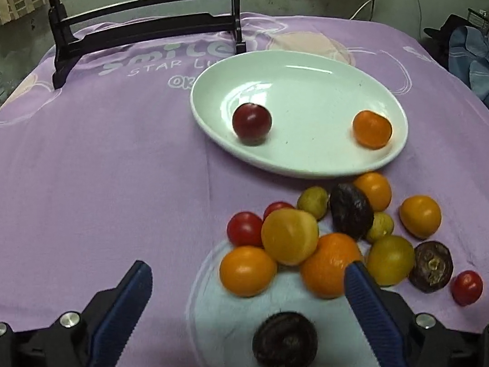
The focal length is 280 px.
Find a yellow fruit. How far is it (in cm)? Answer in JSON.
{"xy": [291, 232], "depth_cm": 17.2}
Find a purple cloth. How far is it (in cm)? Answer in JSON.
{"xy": [96, 175], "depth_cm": 26.0}
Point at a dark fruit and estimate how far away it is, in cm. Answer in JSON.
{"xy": [286, 341], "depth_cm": 15.3}
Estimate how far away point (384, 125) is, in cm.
26.3
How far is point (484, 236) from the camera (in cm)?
20.9
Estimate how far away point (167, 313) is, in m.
0.180
